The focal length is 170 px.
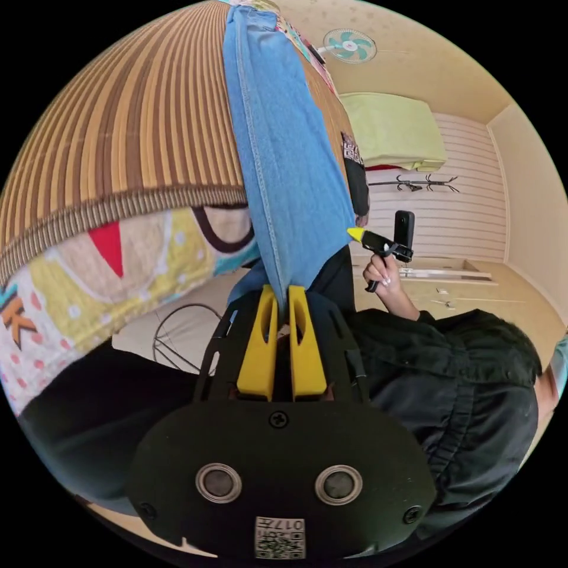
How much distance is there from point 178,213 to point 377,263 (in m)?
0.37

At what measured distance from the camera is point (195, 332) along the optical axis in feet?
2.40

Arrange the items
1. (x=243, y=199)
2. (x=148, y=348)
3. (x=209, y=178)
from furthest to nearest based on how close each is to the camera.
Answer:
1. (x=148, y=348)
2. (x=243, y=199)
3. (x=209, y=178)

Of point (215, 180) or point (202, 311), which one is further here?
point (202, 311)

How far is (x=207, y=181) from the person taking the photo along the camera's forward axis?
102mm

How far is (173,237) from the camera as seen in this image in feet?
0.32

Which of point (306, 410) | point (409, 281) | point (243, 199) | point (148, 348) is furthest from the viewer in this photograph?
point (409, 281)

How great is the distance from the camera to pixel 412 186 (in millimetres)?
1498

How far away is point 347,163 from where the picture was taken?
0.59 m

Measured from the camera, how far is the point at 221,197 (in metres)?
0.12

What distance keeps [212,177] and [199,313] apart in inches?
30.92

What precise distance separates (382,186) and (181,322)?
2.63 meters

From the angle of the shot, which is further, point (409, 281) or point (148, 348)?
point (409, 281)

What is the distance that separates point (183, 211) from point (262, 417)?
0.416 ft

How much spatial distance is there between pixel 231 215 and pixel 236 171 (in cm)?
4.1

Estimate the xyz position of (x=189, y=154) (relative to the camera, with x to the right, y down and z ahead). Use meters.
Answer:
(-0.071, -0.098, 0.083)

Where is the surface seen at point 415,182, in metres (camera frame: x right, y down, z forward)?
(1.634, -1.361, 1.458)

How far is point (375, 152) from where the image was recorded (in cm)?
129.4

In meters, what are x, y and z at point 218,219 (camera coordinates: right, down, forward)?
(-0.057, -0.058, 0.123)

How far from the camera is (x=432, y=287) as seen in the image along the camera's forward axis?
120.9 cm

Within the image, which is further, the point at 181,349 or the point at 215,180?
the point at 181,349

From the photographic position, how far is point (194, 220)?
0.10m

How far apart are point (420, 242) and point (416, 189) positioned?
800mm
